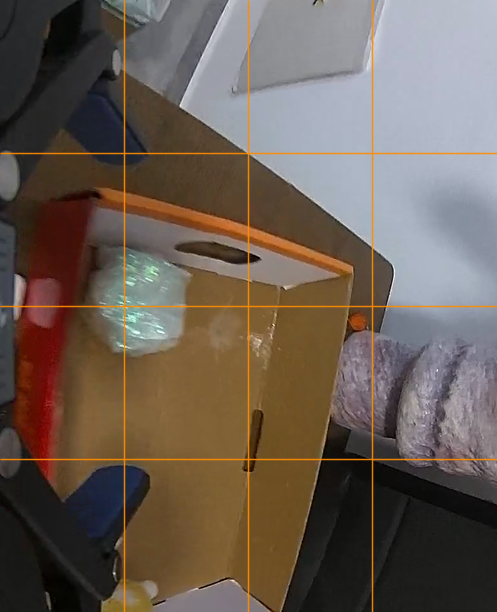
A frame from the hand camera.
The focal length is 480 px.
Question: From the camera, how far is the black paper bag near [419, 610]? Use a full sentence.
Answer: The z-distance from the camera to the black paper bag near [419, 610] is 13.7 inches.

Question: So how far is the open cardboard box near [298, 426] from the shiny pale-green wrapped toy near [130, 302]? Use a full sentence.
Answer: The 3D distance between the open cardboard box near [298, 426] and the shiny pale-green wrapped toy near [130, 302] comes to 7.9 inches.

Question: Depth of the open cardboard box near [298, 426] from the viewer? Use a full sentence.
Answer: The depth of the open cardboard box near [298, 426] is 15.0 inches.

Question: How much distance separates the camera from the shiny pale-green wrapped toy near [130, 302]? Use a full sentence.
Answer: The depth of the shiny pale-green wrapped toy near [130, 302] is 9.6 inches.

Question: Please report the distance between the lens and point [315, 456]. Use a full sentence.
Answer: Point [315, 456] sits 14.5 inches from the camera.

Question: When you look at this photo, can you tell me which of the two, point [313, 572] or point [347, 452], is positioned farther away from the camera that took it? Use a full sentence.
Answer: Of point [313, 572] and point [347, 452], the one with the larger depth is point [347, 452].

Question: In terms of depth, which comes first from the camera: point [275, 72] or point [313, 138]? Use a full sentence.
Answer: Between point [275, 72] and point [313, 138], the lens is nearest to point [313, 138].

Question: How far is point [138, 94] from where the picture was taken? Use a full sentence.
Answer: The distance from the camera to point [138, 94] comes out to 11.2 inches.

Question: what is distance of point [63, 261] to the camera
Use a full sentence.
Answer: The camera depth at point [63, 261] is 8.3 inches.

